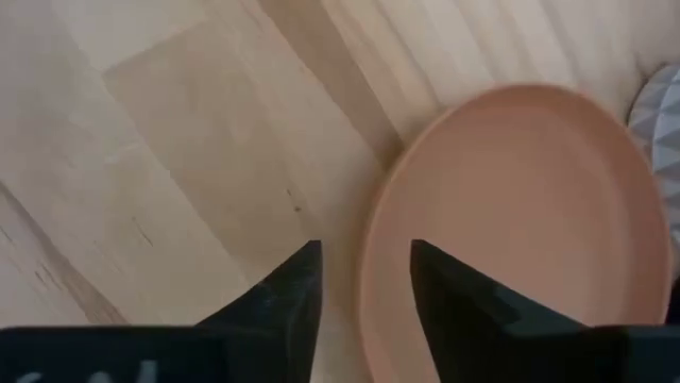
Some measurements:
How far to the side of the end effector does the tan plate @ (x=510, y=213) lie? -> Looks like 3.3 inches right.
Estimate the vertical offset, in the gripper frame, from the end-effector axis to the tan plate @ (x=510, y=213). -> Move the gripper 0.8 inches down.
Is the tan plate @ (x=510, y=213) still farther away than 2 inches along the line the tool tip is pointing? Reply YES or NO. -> YES
